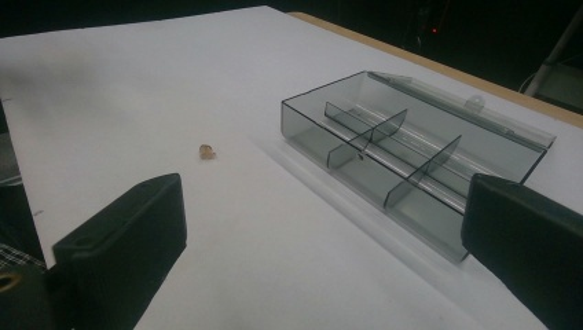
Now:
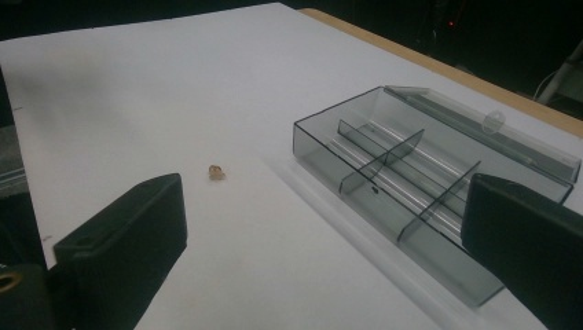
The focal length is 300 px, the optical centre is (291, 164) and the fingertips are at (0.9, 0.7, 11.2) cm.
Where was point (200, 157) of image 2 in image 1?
[190, 139]
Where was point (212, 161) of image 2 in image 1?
[202, 142]
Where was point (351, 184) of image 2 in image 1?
[339, 161]
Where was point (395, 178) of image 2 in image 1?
[381, 153]
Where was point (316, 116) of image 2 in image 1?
[304, 95]
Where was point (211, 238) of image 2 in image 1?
[202, 210]
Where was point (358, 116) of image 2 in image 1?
[344, 100]
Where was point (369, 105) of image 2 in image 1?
[354, 90]
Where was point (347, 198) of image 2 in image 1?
[335, 172]
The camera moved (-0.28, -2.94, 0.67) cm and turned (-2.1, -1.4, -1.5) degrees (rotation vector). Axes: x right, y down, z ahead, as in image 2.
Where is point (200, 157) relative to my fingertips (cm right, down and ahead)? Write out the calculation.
Same point in image 1: (190, 139)
Lens distortion: small
With the camera's turn undone = (190, 139) rotated by (2.1, 1.4, 1.5) degrees = (199, 126)
Shift in y = 126 - 157 = -31 px
Pixels from centre = 126 - 164 = -38 px
Depth = (focal length * move down - pixels from centre * move ahead) / shift = (300 * (-2.94) - (-38) * 0.67) / (-31) = (-882 - (-25.46)) / (-31) = -856.54 / (-31) = 27.6 cm
Right of the camera = (x - centre x) * depth / focal length = (200 - 291) * 27.6 / 300 = -8.4 cm
Down from the camera = (y - centre y) * depth / focal length = (157 - 164) * 27.6 / 300 = -0.6 cm
Offset = (right, down, depth) - fingertips = (-8.4, -0.6, 27.6) - (0.9, 0.7, 11.2) = (-9.3, -1.3, 16.4) cm
If I closed now, would that point be between the fingertips? no
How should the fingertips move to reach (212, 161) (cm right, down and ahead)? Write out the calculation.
Same point in image 1: (202, 142)
Lens distortion: small
With the camera's turn undone = (202, 142) rotated by (2.1, 1.4, 1.5) degrees = (210, 129)
Shift in y = 129 - 161 = -32 px
Pixels from centre = 129 - 164 = -35 px
Depth = (focal length * move down - pixels from centre * move ahead) / shift = (300 * (-2.94) - (-35) * 0.67) / (-32) = (-882 - (-23.45)) / (-32) = -858.55 / (-32) = 26.8 cm
Right of the camera = (x - centre x) * depth / focal length = (212 - 291) * 26.8 / 300 = -7.1 cm
Down from the camera = (y - centre y) * depth / focal length = (161 - 164) * 26.8 / 300 = -0.3 cm
Offset = (right, down, depth) - fingertips = (-7.1, -0.3, 26.8) - (0.9, 0.7, 11.2) = (-8.0, -1.0, 15.6) cm
If I closed now, would that point be between the fingertips? no
